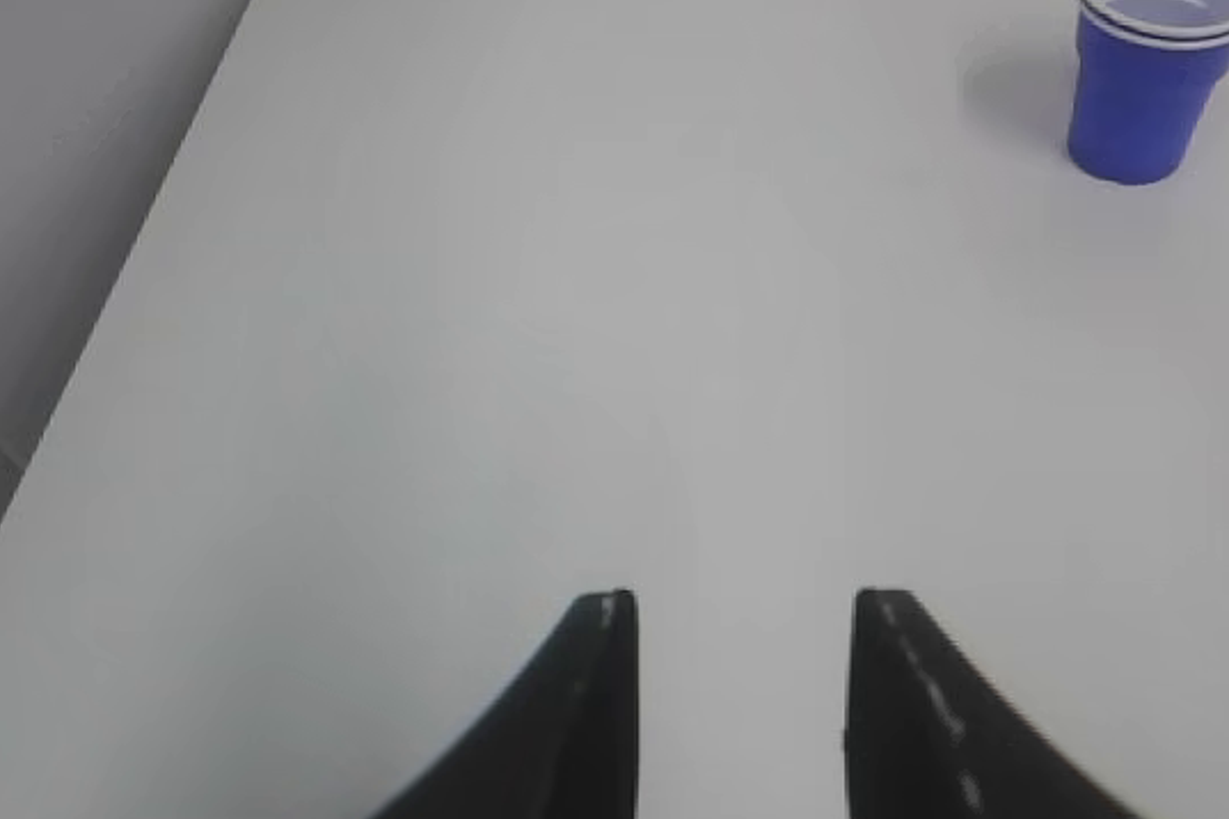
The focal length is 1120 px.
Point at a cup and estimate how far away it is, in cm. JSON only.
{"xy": [1170, 1], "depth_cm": 48.2}
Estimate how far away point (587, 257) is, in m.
0.488
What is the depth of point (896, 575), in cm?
38.4
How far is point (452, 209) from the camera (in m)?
0.511
